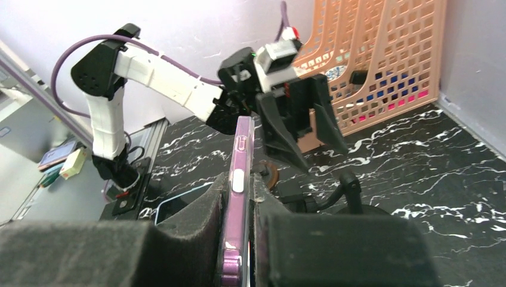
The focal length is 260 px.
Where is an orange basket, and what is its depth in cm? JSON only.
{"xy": [380, 37], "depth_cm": 43.0}
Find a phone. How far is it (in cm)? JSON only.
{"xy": [234, 244], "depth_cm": 9.9}
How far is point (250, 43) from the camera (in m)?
0.81
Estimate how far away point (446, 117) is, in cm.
48.7
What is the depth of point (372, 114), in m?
0.54
